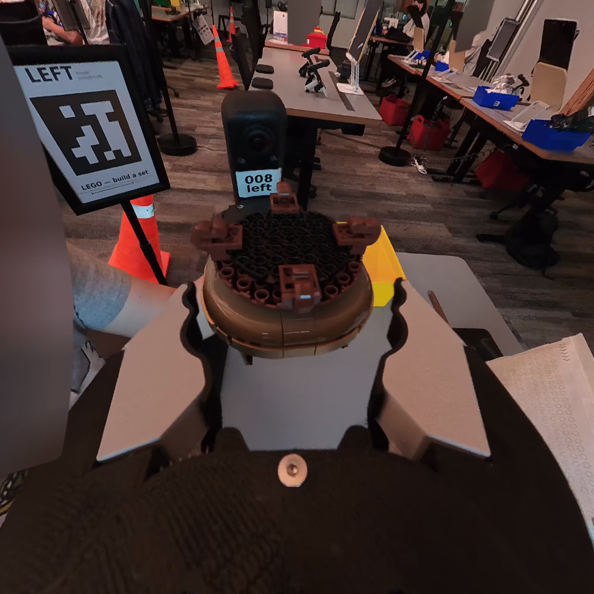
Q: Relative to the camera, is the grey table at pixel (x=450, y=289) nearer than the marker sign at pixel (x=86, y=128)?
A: No
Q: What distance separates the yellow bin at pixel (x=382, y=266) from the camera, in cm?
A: 64.7
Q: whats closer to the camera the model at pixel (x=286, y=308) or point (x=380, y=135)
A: model at pixel (x=286, y=308)
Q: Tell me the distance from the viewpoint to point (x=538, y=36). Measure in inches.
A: 179.0
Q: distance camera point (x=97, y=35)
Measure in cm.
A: 206.8
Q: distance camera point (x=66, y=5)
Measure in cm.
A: 183.0
